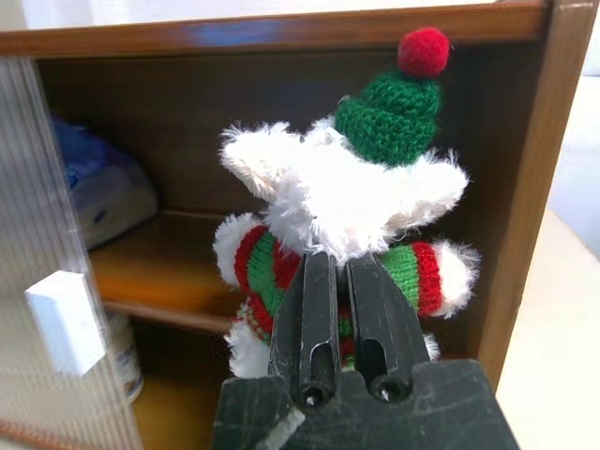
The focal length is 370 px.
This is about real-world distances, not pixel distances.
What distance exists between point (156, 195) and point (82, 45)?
0.864 ft

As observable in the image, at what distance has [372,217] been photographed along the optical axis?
0.114 meters

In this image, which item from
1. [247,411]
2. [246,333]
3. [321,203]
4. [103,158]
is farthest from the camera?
[103,158]

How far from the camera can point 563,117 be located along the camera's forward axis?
0.124 meters

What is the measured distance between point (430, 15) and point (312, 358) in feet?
0.407

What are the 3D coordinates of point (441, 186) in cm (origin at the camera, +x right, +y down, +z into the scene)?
(4.8, -1.3, 12.0)

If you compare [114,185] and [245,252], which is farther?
[114,185]

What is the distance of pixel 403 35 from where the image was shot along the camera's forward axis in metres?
0.134

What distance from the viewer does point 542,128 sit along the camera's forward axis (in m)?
0.127

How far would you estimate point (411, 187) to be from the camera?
120 mm

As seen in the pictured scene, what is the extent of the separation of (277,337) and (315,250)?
0.034m

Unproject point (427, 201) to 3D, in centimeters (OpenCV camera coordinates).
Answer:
(4.3, -0.8, 11.9)

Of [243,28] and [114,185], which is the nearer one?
[243,28]

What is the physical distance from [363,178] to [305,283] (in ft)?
0.148

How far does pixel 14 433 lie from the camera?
0.910 ft

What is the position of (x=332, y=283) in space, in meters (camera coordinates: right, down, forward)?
(0.009, 0.014, 0.090)

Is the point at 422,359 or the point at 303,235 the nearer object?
the point at 422,359

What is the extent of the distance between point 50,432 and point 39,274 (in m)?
0.140

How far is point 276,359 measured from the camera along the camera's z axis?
0.073 meters

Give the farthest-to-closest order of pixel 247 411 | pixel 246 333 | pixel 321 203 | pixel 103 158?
pixel 103 158 → pixel 246 333 → pixel 321 203 → pixel 247 411

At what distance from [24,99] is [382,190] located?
0.615 ft

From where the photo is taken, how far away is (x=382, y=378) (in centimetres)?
6.5

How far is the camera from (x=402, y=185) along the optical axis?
0.119 m
